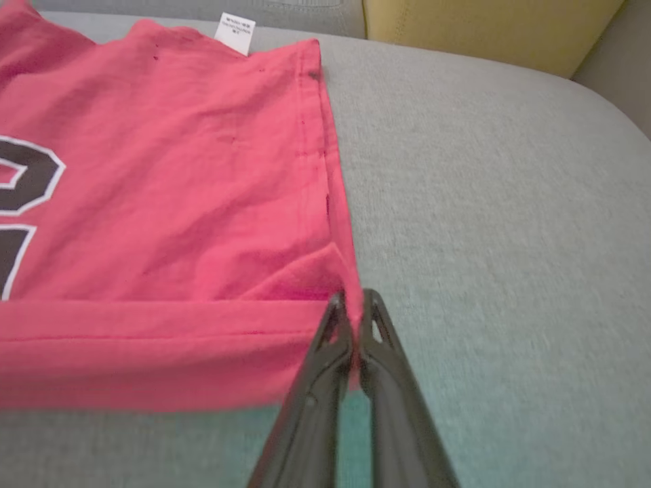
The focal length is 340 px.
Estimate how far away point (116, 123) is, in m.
0.20
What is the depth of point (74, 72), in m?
0.21
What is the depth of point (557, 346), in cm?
17.8
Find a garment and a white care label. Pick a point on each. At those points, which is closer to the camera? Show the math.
Garment: pixel (136, 255), depth: about 15.7 cm
White care label: pixel (236, 26), depth: about 27.7 cm
Compare the depths: 15.7 < 27.7
Answer: garment
